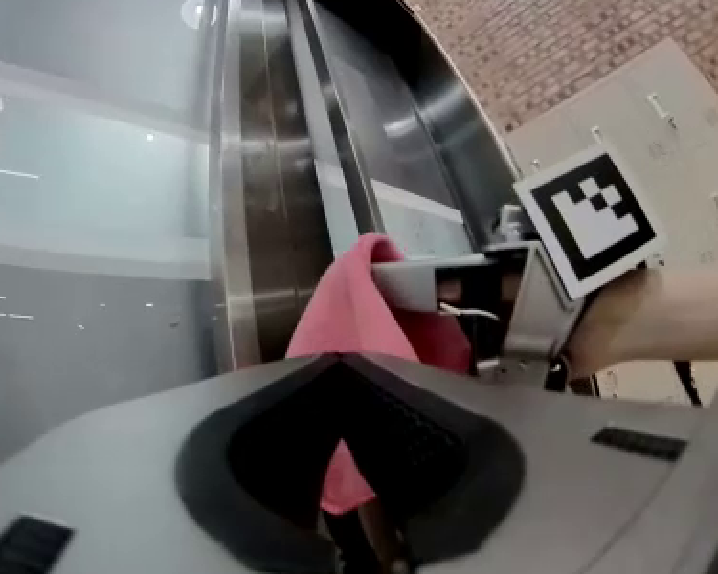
Prompt: Estimate how far from the lens the point at x=420, y=142 is. Report lengths in m. Tell me briefly.
Response: About 1.021 m from the camera.

Prompt: Give the range difference of the point at x=284, y=75 relative to the point at x=303, y=291. Report lengths in m. Answer in a sentence.
Response: The point at x=284, y=75 is 0.098 m farther back.

Prompt: please estimate depth for the point at x=517, y=132
Report lengths in m. Answer in a sentence.
Response: It's about 1.088 m away.

Prompt: What is the depth value of the point at x=129, y=175 (m)? Tell me briefly.
Response: 0.262 m from the camera.

Prompt: Estimate the camera's range to the point at x=121, y=148. Report lengths in m. Tell me briefly.
Response: About 0.256 m.

Prompt: The point at x=303, y=291 and the point at x=284, y=75: distance (m)? Tell me briefly.
Response: Somewhere around 0.486 m.

Prompt: Measure the straight-line distance from the point at x=517, y=132 to the point at x=381, y=205. Report lengths in m. Answer in a sentence.
Response: It comes to 0.899 m.

